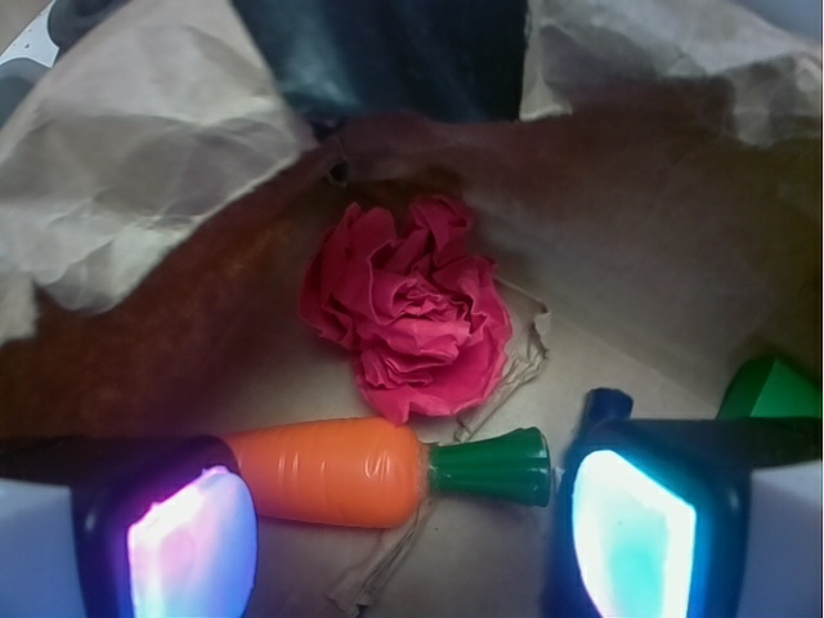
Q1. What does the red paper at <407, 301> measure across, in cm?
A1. 5.1 centimetres

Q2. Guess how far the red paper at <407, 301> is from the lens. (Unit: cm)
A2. 10.0 centimetres

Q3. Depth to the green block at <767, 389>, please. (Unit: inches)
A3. 4.8 inches

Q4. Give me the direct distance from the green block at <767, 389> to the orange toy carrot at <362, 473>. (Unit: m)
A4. 0.125 metres

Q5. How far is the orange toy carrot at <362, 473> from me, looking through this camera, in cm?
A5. 10.6 centimetres

